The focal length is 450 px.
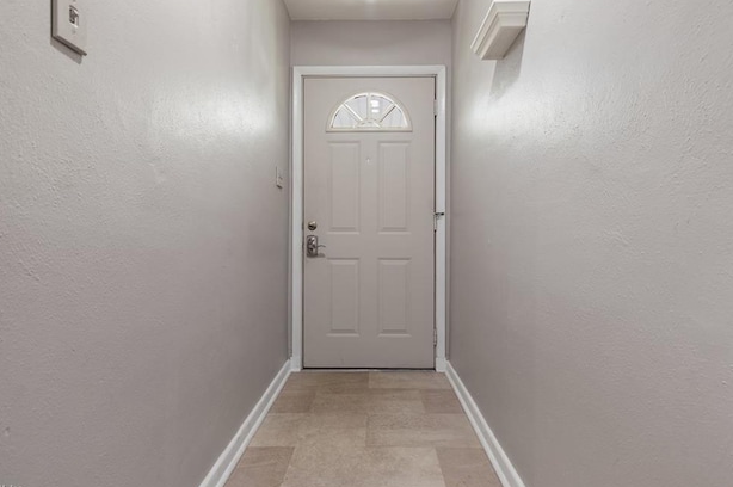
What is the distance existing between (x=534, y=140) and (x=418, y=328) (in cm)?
190

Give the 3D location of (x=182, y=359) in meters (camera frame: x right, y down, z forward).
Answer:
(-0.55, 0.35, 1.34)

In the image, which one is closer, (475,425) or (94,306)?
(94,306)

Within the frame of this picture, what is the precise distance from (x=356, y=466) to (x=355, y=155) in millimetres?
1964

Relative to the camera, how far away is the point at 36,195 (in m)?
0.76

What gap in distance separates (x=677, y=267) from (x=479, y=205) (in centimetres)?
147

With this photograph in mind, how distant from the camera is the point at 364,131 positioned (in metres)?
3.08

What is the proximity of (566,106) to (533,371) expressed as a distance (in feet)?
2.71

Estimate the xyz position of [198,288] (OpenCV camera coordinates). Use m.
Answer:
(-0.55, 0.15, 1.46)

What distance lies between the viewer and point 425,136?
3.09 metres

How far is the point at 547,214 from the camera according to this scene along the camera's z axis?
1352mm

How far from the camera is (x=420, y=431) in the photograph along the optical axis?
2147 millimetres

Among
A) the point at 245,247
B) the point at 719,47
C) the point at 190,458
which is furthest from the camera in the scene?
the point at 245,247

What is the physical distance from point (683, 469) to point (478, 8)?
86.7 inches

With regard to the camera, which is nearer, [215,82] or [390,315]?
[215,82]

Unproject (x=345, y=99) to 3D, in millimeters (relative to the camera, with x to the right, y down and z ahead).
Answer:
(-145, -997, 3105)

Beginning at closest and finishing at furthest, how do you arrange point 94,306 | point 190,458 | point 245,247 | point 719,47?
point 719,47 < point 94,306 < point 190,458 < point 245,247

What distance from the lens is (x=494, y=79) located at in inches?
76.6

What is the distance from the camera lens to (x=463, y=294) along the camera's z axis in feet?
8.58

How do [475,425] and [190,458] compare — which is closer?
[190,458]

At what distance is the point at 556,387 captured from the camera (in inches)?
50.2

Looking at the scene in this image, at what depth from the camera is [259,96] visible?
7.46 ft

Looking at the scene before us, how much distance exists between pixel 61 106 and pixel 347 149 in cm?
235
